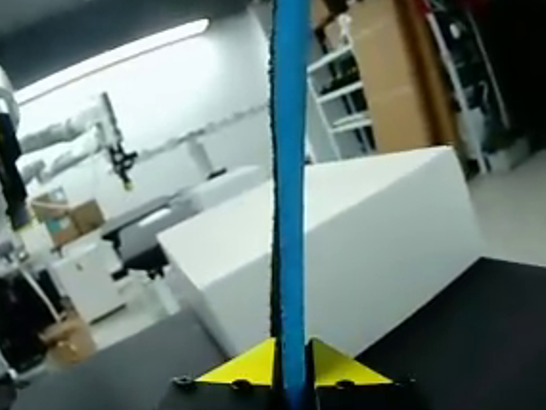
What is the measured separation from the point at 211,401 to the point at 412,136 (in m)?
3.43

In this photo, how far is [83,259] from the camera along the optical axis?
135.27 inches

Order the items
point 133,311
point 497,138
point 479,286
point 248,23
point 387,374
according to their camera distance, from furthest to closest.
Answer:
point 248,23 > point 133,311 > point 497,138 > point 479,286 > point 387,374

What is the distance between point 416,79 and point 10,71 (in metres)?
4.50

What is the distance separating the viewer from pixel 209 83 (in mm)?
4747

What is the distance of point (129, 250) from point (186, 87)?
135.45 inches

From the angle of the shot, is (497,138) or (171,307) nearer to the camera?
(171,307)

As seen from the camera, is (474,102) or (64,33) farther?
(64,33)

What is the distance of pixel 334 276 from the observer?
357 millimetres

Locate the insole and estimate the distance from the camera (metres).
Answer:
[294, 91], 0.080 metres

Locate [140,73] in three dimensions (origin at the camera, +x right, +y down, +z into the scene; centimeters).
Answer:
(-159.6, -155.7, 450.7)

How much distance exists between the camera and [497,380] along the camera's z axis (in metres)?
0.26

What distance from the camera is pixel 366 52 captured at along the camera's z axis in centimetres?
342.7

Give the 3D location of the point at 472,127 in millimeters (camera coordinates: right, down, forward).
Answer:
(1637, -639, 3020)

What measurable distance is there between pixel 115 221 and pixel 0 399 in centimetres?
206.8

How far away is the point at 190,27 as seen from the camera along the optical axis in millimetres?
4629

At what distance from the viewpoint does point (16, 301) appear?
11.705 ft

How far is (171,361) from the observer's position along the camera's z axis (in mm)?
523
